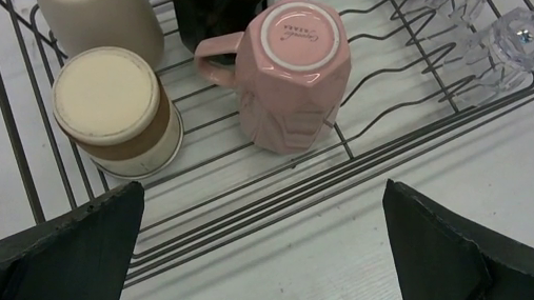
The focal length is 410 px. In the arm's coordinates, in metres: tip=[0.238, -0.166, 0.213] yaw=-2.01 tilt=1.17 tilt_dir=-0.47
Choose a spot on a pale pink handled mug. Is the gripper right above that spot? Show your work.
Pale pink handled mug: pixel (289, 77)
Where the gripper would land: (248, 249)
Gap right in the image ≈ 0.018 m
Gap up in the image ≈ 0.088 m
Image right, in the arm's axes = (cos(yaw), sin(yaw)) = (cos(-2.01), sin(-2.01)) = (-0.425, -0.905)
Image up, in the arm's axes = (-sin(yaw), cos(yaw)) = (0.905, -0.425)
Move = gap right × image right + gap up × image up = 0.018 × (-0.425, -0.905) + 0.088 × (0.905, -0.425) = (0.072, -0.054) m
Target = tip + move = (0.238, -0.166) + (0.072, -0.054) = (0.310, -0.220) m
Length of the move = √(0.072² + (-0.054)²) = 0.090 m
Lined up (within 0.02 m)? 0.090 ≥ 0.02, so no
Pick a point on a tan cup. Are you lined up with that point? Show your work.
Tan cup: pixel (94, 5)
Where the gripper would land: (248, 249)
Gap right in the image ≈ -0.101 m
Gap up in the image ≈ 0.135 m
Image right, in the arm's axes = (cos(yaw), sin(yaw)) = (cos(-2.01), sin(-2.01)) = (-0.425, -0.905)
Image up, in the arm's axes = (-sin(yaw), cos(yaw)) = (0.905, -0.425)
Move = gap right × image right + gap up × image up = -0.101 × (-0.425, -0.905) + 0.135 × (0.905, -0.425) = (0.165, 0.034) m
Target = tip + move = (0.238, -0.166) + (0.165, 0.034) = (0.403, -0.132) m
Length of the move = √(0.165² + 0.034²) = 0.168 m
Lined up (within 0.02 m)? 0.168 ≥ 0.02, so no
